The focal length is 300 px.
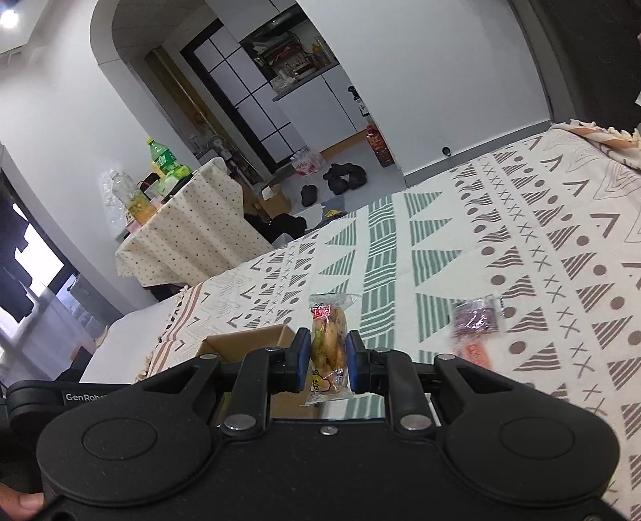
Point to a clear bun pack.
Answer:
[329, 341]

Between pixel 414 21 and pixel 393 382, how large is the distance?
145.6 cm

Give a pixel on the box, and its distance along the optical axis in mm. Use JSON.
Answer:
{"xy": [244, 341], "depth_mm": 349}

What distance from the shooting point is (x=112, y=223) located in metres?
1.498

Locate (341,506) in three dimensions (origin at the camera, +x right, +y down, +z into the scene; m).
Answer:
(0.002, 0.038, 0.036)

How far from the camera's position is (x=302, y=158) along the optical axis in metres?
2.497

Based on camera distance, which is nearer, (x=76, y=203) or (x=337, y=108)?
(x=76, y=203)

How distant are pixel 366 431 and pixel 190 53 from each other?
370.1 centimetres

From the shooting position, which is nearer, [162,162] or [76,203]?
[162,162]

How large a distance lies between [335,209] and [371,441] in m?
1.756

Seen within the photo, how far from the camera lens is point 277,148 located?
3194 mm

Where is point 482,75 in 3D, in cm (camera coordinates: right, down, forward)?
(72.7, -88.7, 105.8)

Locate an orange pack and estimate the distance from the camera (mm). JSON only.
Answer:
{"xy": [475, 353], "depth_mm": 257}

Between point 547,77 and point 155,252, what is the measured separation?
5.950ft

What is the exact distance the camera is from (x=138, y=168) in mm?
1565

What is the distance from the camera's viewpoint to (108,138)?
1.425 metres

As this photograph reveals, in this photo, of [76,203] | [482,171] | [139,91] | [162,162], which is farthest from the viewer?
[139,91]

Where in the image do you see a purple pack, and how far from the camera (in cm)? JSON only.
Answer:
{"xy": [477, 319], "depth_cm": 27.7}

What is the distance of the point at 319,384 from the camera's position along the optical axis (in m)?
0.123

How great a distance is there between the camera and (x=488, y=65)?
1.019m

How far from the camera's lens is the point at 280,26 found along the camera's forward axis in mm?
2075
